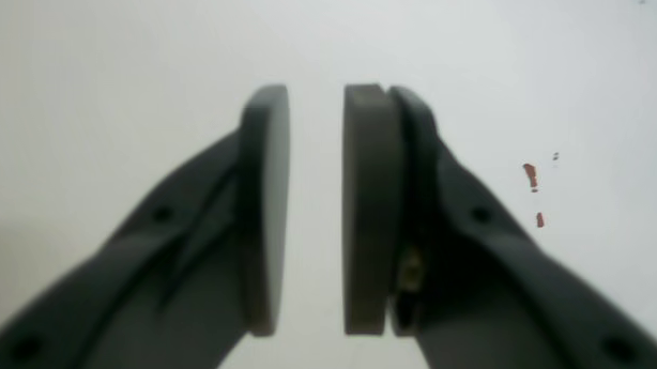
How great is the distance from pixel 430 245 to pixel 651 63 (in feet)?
0.51

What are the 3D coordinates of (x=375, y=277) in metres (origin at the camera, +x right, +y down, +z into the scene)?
(0.008, 0.015, 0.096)

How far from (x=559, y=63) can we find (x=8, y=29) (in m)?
0.22

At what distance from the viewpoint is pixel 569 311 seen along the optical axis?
0.07 m

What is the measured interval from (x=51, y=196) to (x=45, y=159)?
1.5 centimetres

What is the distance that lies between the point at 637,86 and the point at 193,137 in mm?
162

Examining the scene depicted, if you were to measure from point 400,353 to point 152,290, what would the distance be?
0.15m

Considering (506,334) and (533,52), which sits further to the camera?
(533,52)

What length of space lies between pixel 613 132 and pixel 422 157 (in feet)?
0.45

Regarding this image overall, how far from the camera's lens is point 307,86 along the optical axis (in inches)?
8.57

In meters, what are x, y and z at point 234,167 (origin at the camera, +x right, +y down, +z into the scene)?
(-0.015, -0.003, 0.095)

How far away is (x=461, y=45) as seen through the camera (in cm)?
21.0

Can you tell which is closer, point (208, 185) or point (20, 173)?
point (208, 185)

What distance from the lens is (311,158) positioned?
0.708 ft

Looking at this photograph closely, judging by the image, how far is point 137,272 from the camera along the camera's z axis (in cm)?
7.3

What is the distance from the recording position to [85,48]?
23.2 cm

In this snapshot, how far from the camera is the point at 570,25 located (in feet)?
0.67

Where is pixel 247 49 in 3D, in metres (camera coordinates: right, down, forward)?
(-0.031, -0.052, 0.222)

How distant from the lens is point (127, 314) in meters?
0.07

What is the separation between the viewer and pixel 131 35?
0.754 feet
